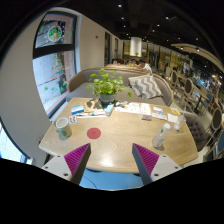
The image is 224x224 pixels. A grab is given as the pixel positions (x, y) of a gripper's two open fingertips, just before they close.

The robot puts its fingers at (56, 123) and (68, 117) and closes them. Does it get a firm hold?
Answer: No

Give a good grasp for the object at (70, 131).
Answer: [[57, 129], [70, 124]]

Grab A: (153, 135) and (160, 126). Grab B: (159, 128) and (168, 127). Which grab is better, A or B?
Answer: B

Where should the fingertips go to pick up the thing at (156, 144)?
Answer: [[161, 124], [167, 136]]

